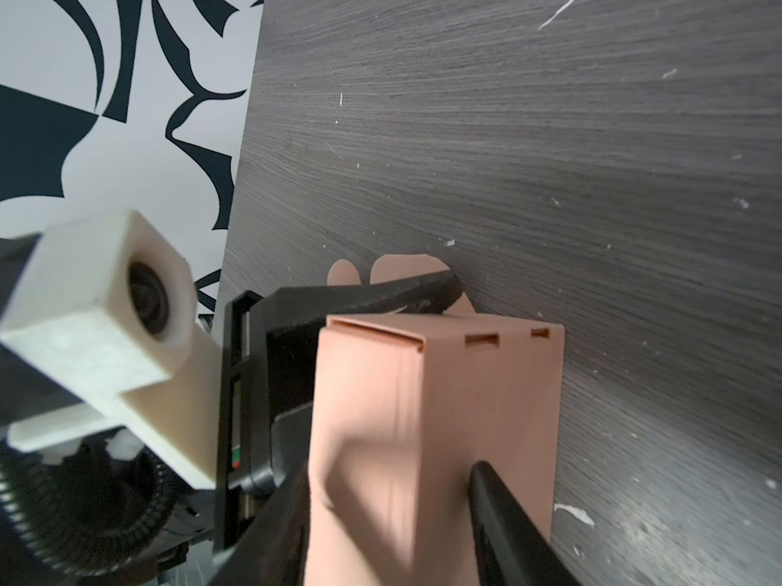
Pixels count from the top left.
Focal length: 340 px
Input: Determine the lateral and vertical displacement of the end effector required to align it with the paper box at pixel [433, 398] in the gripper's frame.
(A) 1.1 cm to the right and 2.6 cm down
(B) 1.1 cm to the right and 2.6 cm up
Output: (B) 1.1 cm to the right and 2.6 cm up
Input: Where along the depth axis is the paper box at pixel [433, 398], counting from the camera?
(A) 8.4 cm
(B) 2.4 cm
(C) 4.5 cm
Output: (A) 8.4 cm
